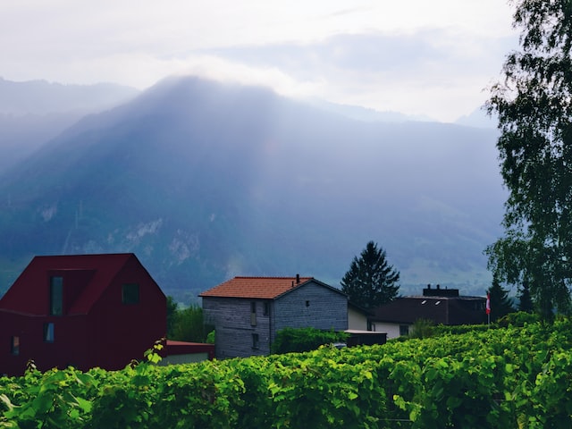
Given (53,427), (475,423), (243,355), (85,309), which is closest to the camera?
(53,427)

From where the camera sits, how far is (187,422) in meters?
12.6

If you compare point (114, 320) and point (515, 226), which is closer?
point (515, 226)

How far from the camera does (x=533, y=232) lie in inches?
1462

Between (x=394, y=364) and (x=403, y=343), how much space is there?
13210mm

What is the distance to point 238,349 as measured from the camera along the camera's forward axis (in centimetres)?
6775

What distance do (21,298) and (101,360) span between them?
10.6m

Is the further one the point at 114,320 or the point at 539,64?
the point at 114,320

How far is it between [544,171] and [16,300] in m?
38.8

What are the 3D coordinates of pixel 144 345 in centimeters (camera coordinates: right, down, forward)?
(-994, 919, 5128)

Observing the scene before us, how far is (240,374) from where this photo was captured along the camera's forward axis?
14.1 meters

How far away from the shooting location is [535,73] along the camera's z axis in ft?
123

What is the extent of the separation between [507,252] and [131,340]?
2650 centimetres

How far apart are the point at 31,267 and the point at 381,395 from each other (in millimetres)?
47257

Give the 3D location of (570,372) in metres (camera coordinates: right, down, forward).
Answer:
(5.11, 2.83, 13.12)

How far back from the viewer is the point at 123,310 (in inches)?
1971

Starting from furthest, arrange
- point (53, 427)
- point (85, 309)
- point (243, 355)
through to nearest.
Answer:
1. point (243, 355)
2. point (85, 309)
3. point (53, 427)

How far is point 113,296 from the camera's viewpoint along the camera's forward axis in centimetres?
4969

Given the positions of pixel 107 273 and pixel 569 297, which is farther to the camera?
pixel 107 273

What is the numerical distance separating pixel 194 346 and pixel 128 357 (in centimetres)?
854

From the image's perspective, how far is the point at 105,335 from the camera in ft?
160

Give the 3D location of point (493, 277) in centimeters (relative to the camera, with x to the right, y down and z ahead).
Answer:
(1121, 340, 3941)

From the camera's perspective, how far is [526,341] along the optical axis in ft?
95.3
